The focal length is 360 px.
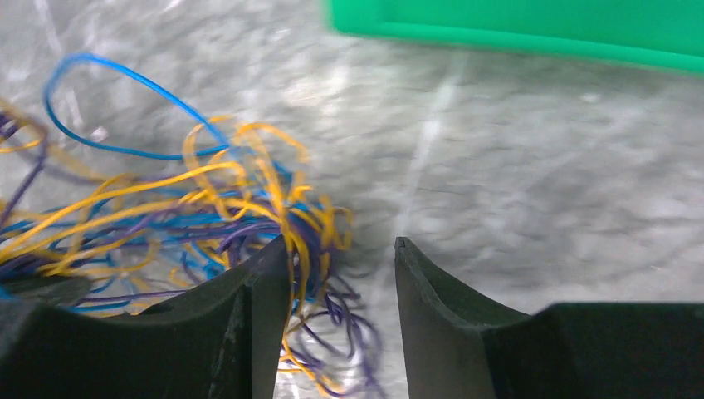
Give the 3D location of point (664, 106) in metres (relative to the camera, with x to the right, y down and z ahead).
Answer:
(0.107, -0.032, 0.124)

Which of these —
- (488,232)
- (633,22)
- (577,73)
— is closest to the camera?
(633,22)

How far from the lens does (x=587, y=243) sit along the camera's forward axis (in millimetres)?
142

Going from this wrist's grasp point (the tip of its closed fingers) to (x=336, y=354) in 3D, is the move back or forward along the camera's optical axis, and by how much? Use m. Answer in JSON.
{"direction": "forward", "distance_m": 0.026}

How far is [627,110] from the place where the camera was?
0.415 feet

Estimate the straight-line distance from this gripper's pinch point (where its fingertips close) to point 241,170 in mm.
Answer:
54

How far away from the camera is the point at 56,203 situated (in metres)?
0.17

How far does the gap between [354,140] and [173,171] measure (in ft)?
0.27

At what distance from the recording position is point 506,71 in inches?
5.07

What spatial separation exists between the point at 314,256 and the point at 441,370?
0.10 meters

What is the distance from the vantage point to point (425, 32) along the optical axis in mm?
100

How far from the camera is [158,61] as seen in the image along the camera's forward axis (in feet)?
0.48

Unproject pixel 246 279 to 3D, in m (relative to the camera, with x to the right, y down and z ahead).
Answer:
(-0.029, 0.021, 0.094)

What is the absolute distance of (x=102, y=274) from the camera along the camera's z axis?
0.18 metres

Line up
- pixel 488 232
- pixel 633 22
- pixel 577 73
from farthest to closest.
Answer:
pixel 488 232 > pixel 577 73 > pixel 633 22

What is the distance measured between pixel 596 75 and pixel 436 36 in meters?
0.07

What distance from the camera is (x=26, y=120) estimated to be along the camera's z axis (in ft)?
0.54

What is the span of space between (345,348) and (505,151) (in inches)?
4.53

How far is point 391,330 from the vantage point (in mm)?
167

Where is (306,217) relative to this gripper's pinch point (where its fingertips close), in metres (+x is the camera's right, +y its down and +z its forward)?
(-0.017, -0.010, 0.006)

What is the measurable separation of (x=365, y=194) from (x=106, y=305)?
0.494 feet

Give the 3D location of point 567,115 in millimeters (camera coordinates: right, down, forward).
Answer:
(76, -30, 130)

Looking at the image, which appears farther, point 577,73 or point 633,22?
point 577,73

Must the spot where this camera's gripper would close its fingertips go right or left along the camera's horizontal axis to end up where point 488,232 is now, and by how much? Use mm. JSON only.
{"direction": "right", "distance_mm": 59}

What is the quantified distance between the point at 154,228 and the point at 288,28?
4.27 inches

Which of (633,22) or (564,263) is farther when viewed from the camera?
(564,263)
